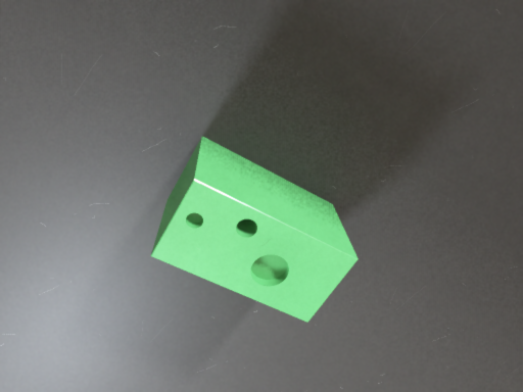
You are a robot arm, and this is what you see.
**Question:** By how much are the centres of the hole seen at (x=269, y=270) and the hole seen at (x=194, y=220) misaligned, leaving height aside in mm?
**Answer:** 56

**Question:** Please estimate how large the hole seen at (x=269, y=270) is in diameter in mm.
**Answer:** 23

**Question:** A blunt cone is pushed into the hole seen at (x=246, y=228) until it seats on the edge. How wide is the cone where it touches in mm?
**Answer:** 12

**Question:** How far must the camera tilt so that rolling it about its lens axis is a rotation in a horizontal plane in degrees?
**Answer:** 26

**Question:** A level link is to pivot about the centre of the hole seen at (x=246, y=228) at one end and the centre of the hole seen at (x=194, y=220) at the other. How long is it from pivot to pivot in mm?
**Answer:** 30

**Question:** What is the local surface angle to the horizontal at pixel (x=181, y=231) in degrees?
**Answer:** 0

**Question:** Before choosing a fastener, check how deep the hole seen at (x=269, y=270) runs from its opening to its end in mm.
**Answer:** 7

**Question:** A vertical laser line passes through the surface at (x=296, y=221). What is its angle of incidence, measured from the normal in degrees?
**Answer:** 90

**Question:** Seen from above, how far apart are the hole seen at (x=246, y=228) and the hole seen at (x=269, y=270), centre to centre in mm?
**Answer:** 33

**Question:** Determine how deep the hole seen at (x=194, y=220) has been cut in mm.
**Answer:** 6

